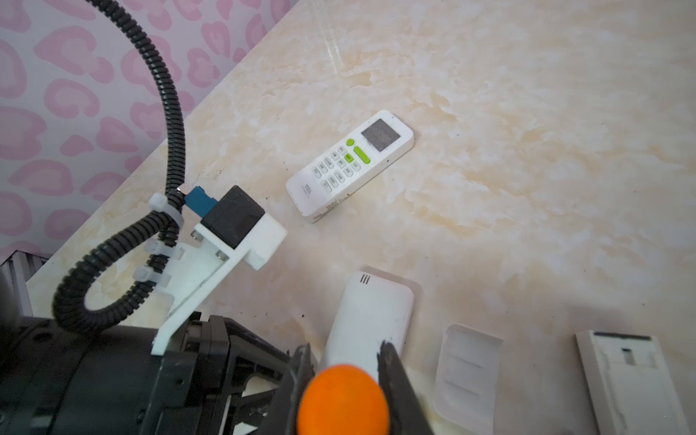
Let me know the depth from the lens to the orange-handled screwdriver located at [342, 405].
64 mm
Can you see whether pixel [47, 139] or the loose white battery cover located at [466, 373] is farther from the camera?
Pixel [47, 139]
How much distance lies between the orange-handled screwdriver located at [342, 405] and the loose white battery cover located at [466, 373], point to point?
151 mm
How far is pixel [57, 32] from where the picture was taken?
343 mm
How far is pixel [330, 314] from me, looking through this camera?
220 mm
